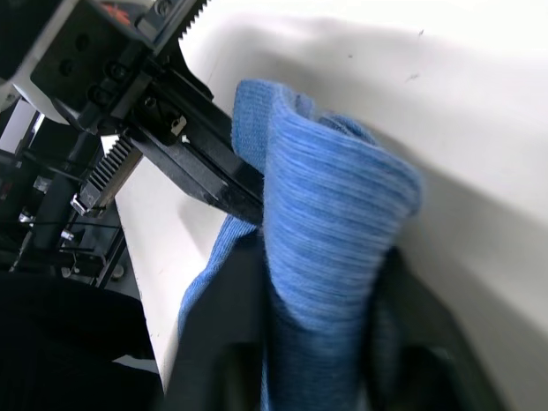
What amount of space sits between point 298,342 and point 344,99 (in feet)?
0.34

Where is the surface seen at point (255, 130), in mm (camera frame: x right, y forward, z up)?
(-5, 98, 21)

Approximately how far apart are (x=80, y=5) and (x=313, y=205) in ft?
0.34

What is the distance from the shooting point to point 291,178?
0.214ft

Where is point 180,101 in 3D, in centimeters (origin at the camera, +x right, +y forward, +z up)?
(-3.4, 12.4, 3.7)

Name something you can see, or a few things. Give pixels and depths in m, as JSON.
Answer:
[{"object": "blue socks", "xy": [329, 221], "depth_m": 0.062}]

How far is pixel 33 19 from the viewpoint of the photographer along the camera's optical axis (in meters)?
0.11

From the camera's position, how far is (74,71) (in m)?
0.11

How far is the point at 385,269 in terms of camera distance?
0.228 ft

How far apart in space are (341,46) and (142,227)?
167mm

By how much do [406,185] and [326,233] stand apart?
0.02 m

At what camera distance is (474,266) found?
88mm

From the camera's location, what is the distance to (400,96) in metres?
0.12

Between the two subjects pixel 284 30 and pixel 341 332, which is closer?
pixel 341 332

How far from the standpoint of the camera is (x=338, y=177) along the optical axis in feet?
0.20

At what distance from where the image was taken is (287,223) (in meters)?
0.07

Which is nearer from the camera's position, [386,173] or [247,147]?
[386,173]
